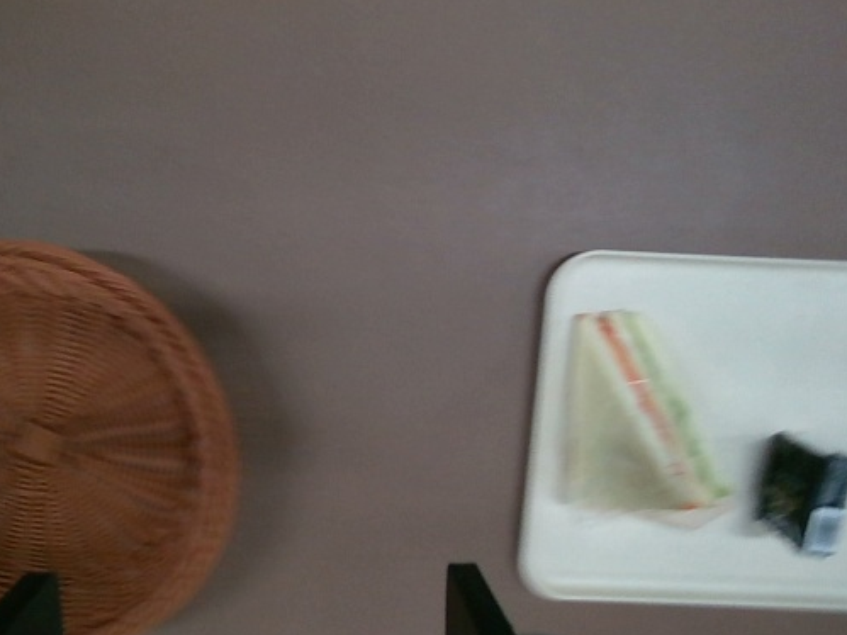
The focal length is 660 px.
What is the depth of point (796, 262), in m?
0.464
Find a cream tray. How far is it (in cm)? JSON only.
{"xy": [818, 571], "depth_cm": 50.4}
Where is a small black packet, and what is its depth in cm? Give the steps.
Position in the image: (808, 489)
Opposite edges: (788, 541), (813, 451)
Apparent size = √((813 - 788)² + (541 - 451)²) = 93 px
Real size ≈ 6.8 cm
Distance from the camera = focal length × real size / apparent size = 660 × 6.8 / 93 = 48.3 cm
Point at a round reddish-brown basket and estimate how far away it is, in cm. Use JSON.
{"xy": [19, 433], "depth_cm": 48.1}
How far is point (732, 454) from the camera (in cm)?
48.9
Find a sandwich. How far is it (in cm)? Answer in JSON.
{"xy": [639, 415], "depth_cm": 48.4}
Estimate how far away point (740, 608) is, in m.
0.510
